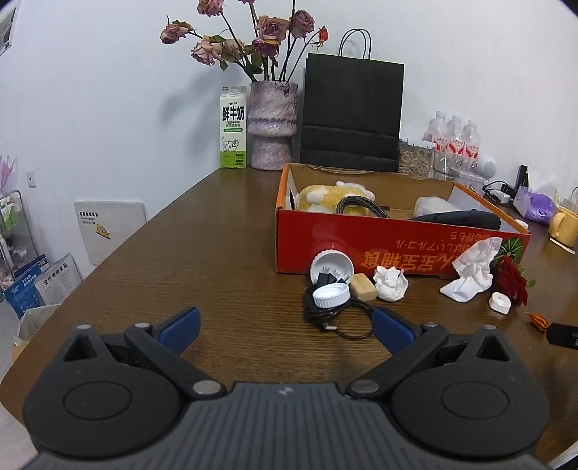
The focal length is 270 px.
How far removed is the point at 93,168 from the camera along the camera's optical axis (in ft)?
2.823

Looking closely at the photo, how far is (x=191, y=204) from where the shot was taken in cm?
45.9

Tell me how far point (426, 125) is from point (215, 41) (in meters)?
0.640

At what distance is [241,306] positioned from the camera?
0.237 metres

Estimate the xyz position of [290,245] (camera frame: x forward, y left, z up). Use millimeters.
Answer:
(262, -3, -3)

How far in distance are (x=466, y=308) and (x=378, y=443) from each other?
0.847ft

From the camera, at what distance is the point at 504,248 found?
0.251 meters

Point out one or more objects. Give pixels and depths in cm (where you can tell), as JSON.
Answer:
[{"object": "white cap", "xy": [331, 295], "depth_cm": 21.4}, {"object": "plush toy", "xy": [334, 195], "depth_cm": 36.3}, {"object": "black cable", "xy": [338, 318]}]

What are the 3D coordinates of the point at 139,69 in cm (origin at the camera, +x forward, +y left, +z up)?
(68.3, 50.9, 59.1)

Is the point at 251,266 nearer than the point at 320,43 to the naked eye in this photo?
Yes

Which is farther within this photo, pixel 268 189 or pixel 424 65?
pixel 424 65

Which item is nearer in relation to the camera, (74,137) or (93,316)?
(93,316)

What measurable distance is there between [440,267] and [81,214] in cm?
130.7

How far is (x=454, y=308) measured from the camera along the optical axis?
0.770 feet

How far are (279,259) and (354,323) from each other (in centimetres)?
9.8

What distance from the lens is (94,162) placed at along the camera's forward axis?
0.849 m

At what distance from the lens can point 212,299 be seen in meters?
0.243

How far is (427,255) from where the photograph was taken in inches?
10.22
